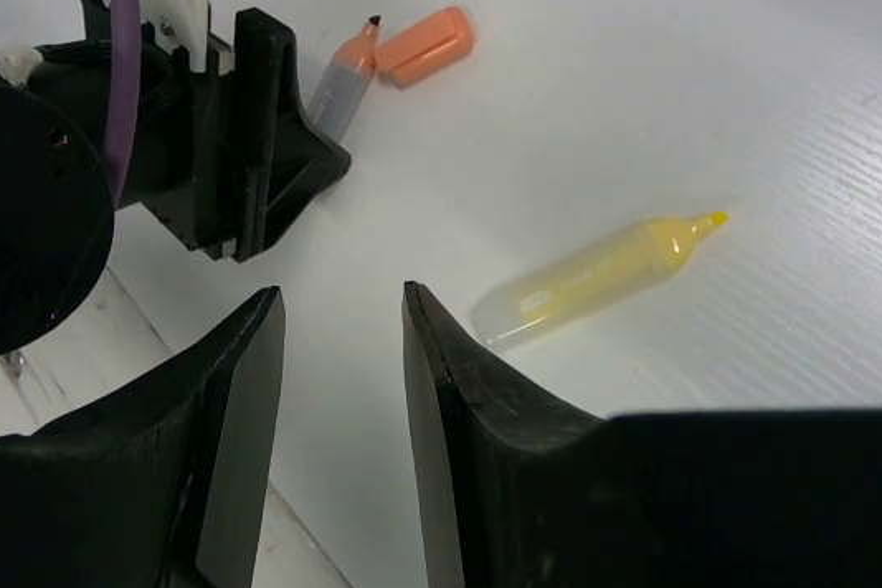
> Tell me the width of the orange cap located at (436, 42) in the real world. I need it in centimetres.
2.4 centimetres
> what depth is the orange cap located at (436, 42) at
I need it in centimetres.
29.9 centimetres
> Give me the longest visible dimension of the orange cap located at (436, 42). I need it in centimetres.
4.6 centimetres
